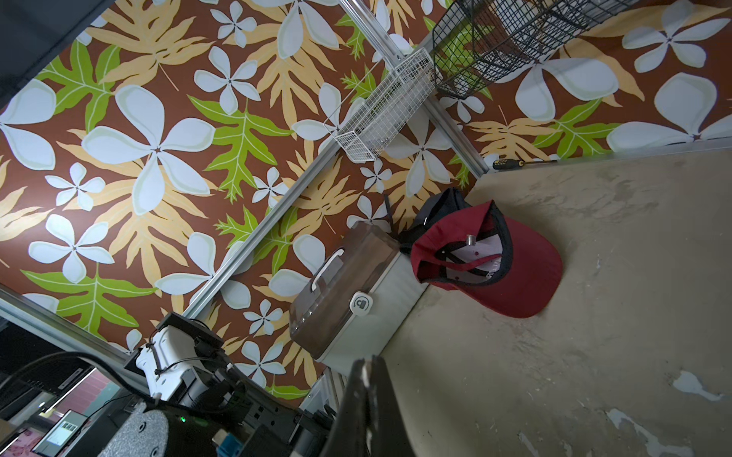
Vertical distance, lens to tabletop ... 406 millimeters
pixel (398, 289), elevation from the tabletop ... 71 millimeters
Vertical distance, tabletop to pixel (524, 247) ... 47 millimeters
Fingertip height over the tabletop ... 346 millimeters
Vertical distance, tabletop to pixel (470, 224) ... 102 millimeters
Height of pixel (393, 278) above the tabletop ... 102 millimeters
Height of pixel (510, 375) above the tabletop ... 0 millimeters
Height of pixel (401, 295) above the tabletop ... 54 millimeters
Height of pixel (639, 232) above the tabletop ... 0 millimeters
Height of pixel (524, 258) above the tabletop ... 39 millimeters
